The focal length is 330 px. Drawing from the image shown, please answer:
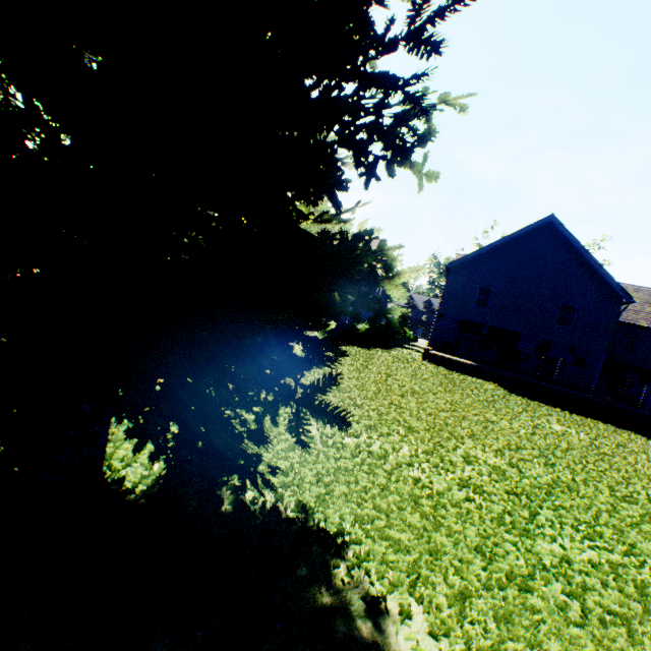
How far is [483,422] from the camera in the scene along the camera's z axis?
9.33m

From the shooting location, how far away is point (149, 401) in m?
1.90

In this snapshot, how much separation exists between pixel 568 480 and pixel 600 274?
19.1m

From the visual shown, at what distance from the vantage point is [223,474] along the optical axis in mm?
3814

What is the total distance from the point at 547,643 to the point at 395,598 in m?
1.27

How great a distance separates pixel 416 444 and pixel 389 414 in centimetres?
144

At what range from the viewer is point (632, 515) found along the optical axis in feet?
18.7

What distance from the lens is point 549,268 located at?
21359mm

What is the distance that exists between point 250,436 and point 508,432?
9.29 metres

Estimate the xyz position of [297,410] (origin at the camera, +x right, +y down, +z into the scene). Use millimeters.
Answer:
(-124, 376, 1442)

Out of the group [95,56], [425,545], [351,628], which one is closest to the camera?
[95,56]

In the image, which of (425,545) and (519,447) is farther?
(519,447)

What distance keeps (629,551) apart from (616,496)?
7.88 ft

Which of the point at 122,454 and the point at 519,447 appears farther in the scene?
the point at 519,447

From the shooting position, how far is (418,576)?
3057mm

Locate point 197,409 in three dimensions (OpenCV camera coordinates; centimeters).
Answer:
(-98, 64, 250)

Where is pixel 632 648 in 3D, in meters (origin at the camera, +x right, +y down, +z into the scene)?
(2.70, 2.85, 2.87)

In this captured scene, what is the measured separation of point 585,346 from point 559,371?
84.8 inches

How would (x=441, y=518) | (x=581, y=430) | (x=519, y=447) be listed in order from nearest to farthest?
(x=441, y=518), (x=519, y=447), (x=581, y=430)

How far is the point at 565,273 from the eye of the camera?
2105 cm

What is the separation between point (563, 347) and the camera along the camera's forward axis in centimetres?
2100

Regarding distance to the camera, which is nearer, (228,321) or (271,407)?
(271,407)

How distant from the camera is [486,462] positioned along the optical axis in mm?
6254
